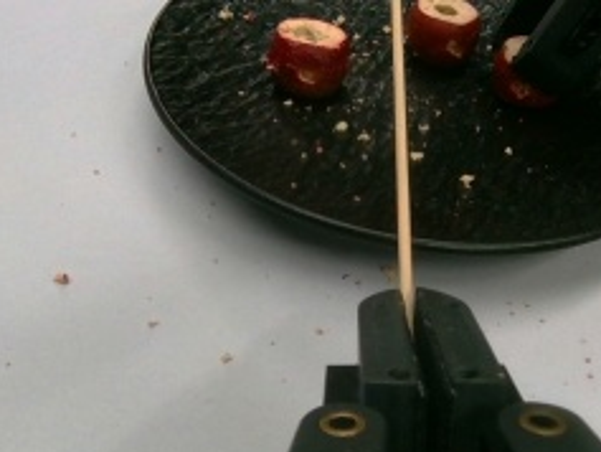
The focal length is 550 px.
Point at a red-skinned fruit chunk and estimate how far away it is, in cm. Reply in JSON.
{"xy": [310, 44], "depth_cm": 19.4}
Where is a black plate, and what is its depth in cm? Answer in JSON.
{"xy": [576, 166], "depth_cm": 19.5}
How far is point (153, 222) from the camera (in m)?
0.178
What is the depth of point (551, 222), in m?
0.167
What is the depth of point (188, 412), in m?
0.140
